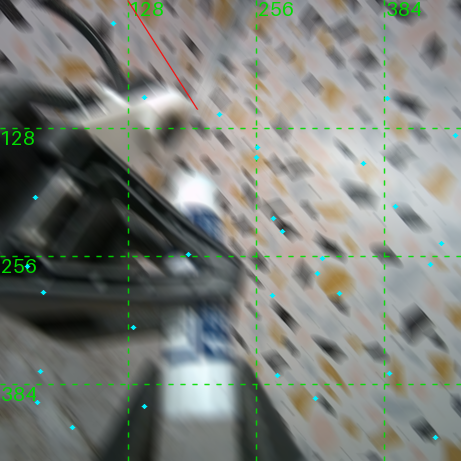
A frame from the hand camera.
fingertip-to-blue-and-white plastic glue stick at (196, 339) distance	19 millimeters
